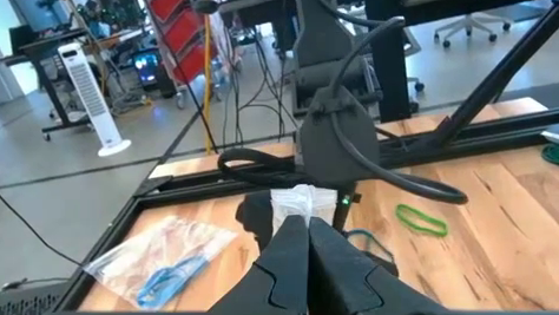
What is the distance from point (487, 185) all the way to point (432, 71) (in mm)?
3082

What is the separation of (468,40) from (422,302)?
445.2cm

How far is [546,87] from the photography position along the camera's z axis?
8.208 feet

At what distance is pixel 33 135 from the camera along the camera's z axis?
4.594m

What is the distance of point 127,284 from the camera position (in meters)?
0.498

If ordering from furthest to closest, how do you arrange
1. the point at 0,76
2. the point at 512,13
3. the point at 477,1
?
the point at 0,76 > the point at 512,13 > the point at 477,1

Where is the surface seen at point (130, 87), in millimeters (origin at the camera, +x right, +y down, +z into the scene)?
(-1862, -866, 4743)

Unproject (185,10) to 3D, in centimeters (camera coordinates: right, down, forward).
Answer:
(-85.8, -134.4, 350.3)

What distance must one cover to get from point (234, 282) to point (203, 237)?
0.118 metres

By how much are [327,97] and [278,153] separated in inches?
17.10

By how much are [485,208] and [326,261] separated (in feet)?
1.549

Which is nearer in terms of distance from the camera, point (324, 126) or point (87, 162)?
point (324, 126)

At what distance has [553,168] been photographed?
1.693ft

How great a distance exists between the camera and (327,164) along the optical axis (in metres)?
0.289

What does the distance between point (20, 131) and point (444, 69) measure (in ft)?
16.573

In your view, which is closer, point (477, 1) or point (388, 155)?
point (388, 155)

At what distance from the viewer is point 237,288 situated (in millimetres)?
64

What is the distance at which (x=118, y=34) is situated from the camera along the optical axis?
4.311m

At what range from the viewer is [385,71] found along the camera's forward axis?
93.1 centimetres

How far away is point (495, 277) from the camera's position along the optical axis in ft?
1.242

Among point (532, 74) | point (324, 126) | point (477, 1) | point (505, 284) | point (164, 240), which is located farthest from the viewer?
point (532, 74)

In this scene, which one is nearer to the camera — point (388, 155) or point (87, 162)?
point (388, 155)

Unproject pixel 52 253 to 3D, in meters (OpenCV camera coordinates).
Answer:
(-1.277, 0.537, 2.090)
